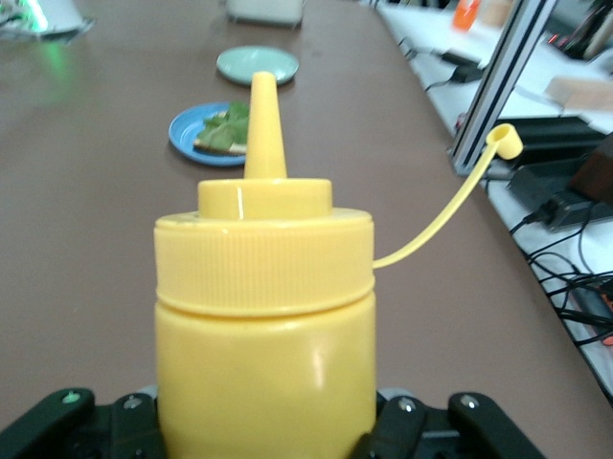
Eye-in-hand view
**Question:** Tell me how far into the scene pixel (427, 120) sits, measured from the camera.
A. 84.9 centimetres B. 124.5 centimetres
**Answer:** A

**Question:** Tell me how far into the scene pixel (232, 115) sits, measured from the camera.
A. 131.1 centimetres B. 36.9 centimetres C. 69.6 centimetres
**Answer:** C

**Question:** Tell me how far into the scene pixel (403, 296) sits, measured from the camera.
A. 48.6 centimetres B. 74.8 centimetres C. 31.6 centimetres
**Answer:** A

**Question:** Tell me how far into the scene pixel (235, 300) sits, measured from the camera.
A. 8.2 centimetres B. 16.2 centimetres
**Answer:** A

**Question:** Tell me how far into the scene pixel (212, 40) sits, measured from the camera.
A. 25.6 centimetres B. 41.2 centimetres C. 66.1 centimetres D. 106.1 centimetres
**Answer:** D

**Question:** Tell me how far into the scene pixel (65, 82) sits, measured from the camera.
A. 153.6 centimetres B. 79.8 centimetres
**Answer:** B

